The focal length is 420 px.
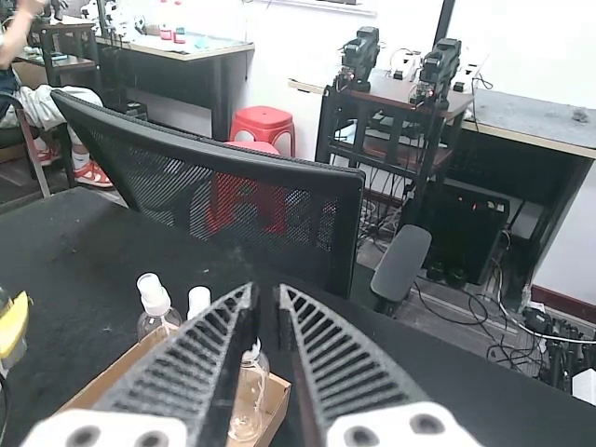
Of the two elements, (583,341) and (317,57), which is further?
(317,57)

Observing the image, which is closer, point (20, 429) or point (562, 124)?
point (20, 429)

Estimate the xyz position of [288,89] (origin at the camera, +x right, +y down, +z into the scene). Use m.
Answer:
(-0.020, -0.603, 1.961)

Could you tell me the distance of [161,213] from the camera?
0.624 m

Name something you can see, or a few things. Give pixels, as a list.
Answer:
- mesh office chair (234, 199)

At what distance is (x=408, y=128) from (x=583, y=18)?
0.649 m

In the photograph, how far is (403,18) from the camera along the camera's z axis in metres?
1.507

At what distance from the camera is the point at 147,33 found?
6.683 ft

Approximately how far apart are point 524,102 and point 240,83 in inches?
50.58

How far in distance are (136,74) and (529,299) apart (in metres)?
2.106

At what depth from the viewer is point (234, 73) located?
6.858 feet

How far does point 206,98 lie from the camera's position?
2080mm

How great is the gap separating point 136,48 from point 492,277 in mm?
1717

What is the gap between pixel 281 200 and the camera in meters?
0.487

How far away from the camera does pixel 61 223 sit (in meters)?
0.638

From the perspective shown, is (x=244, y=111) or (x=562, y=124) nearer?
(x=562, y=124)

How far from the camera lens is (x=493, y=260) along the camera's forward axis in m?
1.600

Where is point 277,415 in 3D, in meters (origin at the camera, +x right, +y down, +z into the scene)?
(-0.013, 0.169, 0.364)
